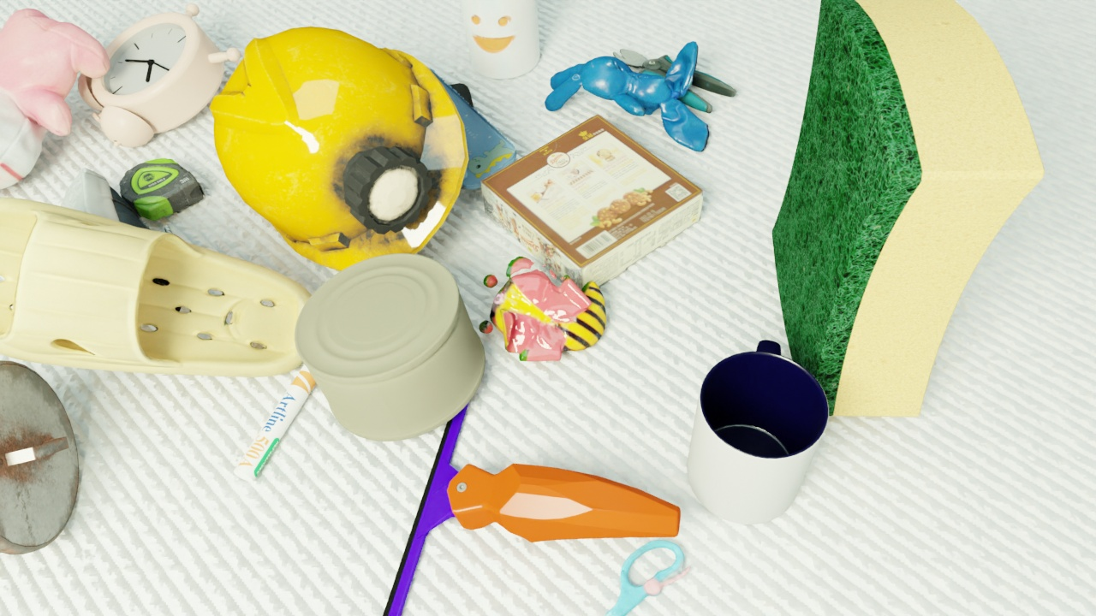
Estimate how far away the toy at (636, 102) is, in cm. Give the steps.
Edges: (551, 79), (706, 144)
Real span parallel to the image plane ~ 17.0 cm
Span in pixels = sqrt((706 - 551)**2 + (144 - 79)**2) = 168 px
Focal length ~ 790 px
Distance from the camera = focal length * real span / span in pixels = 790 * 17.0 / 168 = 79.9 cm
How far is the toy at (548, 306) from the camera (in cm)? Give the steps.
Edges: (494, 298), (602, 336)
Real span parallel to the image plane ~ 9.2 cm
Span in pixels = sqrt((602 - 494)**2 + (336 - 298)**2) = 114 px
Distance from the camera = focal length * real span / span in pixels = 790 * 9.2 / 114 = 63.8 cm
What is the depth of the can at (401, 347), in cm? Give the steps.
Edges: (351, 266), (433, 429)
Real span parallel to the image plane ~ 13.9 cm
Span in pixels = sqrt((433 - 351)**2 + (429 - 266)**2) = 182 px
Distance from the camera = focal length * real span / span in pixels = 790 * 13.9 / 182 = 60.3 cm
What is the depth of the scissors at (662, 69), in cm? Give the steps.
Edges: (612, 55), (710, 104)
Real span parallel to the image plane ~ 11.7 cm
Span in pixels = sqrt((710 - 612)**2 + (104 - 55)**2) = 110 px
Distance from the camera = focal length * real span / span in pixels = 790 * 11.7 / 110 = 84.0 cm
